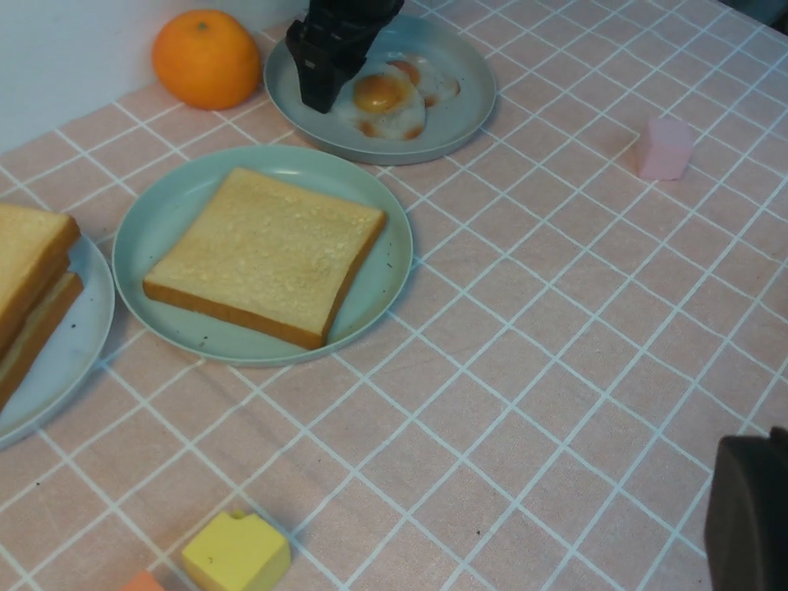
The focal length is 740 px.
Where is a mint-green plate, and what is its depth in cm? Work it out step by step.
Position in the image: (165, 210)
Edge pixels: (112, 255), (412, 255)
Size in pixels = 412 - 112 = 300 px
True size ≈ 19.0 cm
Distance from the camera = focal length * true size / size in pixels = 740 * 19.0 / 300 = 46.9 cm
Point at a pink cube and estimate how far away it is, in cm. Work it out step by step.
Position in the image: (664, 142)
Edge pixels: (663, 119), (663, 179)
Size in pixels = 179 - 119 = 60 px
True size ≈ 4.7 cm
Distance from the camera = focal length * true size / size in pixels = 740 * 4.7 / 60 = 58.0 cm
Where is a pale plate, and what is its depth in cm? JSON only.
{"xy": [70, 354], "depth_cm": 44.2}
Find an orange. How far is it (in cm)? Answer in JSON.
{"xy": [204, 50], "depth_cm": 55.2}
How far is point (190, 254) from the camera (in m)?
0.474
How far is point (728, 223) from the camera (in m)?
0.588
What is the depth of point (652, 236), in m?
0.568
